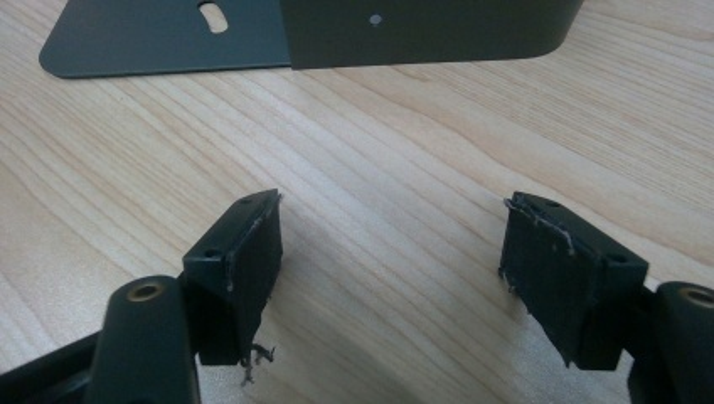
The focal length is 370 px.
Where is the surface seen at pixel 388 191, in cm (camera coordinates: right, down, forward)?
(1.0, -0.3, 11.8)

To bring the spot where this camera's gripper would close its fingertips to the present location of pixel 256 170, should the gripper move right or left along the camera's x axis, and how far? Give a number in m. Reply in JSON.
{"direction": "left", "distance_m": 0.042}

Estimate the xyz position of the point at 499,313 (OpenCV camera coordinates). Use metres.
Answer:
(0.039, 0.031, 0.099)

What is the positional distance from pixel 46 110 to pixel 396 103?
0.13 meters

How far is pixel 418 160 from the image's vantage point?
0.12 meters

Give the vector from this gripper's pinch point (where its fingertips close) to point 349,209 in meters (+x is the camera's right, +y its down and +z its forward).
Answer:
(-0.011, -0.004, 0.003)

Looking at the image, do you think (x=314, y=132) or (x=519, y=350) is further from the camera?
(x=314, y=132)

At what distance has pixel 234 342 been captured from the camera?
2.51 inches

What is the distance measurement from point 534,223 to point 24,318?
0.438 ft

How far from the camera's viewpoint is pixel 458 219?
0.11 m

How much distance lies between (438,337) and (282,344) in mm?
41

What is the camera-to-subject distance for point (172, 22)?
0.16 m

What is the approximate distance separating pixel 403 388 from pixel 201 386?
0.05 m

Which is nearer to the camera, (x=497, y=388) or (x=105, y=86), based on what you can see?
(x=497, y=388)

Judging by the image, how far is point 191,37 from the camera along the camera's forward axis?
153 millimetres

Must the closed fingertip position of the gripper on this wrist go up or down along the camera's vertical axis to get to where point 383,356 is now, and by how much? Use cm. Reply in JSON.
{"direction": "down", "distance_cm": 3.3}

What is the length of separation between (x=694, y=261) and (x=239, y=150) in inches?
5.70

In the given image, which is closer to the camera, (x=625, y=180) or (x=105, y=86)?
(x=625, y=180)

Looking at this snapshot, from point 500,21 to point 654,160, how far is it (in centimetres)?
7.2

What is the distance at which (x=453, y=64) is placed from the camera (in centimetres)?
14.7

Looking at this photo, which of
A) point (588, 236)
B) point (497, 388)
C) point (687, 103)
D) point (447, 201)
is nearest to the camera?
point (588, 236)

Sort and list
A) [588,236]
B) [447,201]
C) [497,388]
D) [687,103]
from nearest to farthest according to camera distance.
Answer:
[588,236] → [497,388] → [447,201] → [687,103]

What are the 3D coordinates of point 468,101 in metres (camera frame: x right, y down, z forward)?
(0.042, -0.038, 0.137)

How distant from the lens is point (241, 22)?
0.16m

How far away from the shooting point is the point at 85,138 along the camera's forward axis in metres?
0.13

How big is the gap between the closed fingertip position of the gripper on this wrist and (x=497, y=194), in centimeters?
3.8

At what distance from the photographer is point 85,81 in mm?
144
